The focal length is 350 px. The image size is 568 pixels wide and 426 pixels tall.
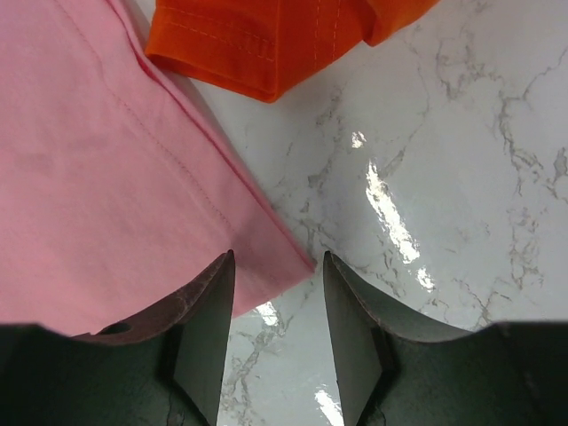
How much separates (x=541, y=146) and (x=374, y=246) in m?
0.075

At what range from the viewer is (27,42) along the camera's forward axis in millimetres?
138

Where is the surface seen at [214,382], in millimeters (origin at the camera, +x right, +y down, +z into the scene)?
(-21, 51, 105)

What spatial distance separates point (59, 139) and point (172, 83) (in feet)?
0.188

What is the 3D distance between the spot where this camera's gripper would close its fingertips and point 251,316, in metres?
0.034

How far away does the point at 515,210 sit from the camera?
14.1 cm

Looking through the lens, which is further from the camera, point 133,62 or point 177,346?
point 133,62

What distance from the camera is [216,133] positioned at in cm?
14.2

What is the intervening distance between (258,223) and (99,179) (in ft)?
0.238

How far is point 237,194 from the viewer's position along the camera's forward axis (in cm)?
14.9

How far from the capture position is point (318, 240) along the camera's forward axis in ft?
0.497

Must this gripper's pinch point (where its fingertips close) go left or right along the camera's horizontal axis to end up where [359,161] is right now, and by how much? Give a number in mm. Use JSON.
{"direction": "right", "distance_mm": 33}

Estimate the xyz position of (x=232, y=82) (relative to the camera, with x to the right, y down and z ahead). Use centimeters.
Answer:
(-1.9, -5.0, 13.3)

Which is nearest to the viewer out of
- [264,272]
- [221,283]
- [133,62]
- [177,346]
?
[177,346]

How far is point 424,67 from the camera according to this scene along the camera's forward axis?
130 millimetres

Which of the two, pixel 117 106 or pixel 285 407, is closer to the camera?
pixel 117 106

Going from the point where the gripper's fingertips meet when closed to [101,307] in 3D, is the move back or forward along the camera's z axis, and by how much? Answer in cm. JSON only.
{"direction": "forward", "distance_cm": 2.1}

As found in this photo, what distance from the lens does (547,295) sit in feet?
0.490

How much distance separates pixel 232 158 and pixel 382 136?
0.202ft

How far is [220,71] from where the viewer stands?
12.8 centimetres

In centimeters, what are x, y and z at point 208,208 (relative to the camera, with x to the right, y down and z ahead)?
(-3.2, -0.3, 15.2)

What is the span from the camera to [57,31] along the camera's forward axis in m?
0.136

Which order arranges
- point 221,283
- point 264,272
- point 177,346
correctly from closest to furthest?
point 177,346, point 221,283, point 264,272

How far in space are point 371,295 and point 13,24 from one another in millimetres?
169

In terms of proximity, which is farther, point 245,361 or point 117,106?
point 245,361

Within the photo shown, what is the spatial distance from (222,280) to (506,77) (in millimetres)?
128

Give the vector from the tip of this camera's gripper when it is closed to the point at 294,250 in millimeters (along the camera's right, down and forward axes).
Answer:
(7, -5, 4)
